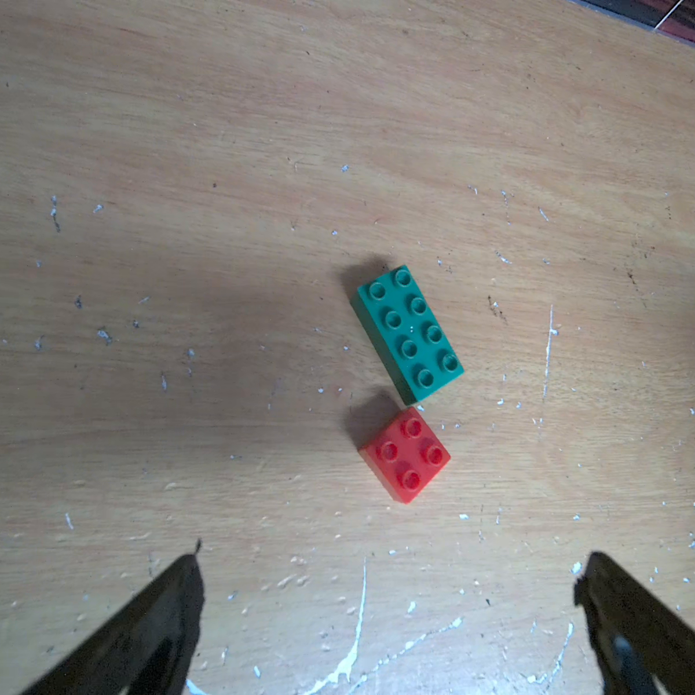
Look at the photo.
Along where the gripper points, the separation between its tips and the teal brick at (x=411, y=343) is 12.1 centimeters.
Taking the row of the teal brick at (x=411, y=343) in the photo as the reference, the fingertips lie below it.
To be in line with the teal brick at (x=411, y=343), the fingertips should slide 1.6 centimeters to the right.
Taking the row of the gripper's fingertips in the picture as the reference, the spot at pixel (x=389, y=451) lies above it.
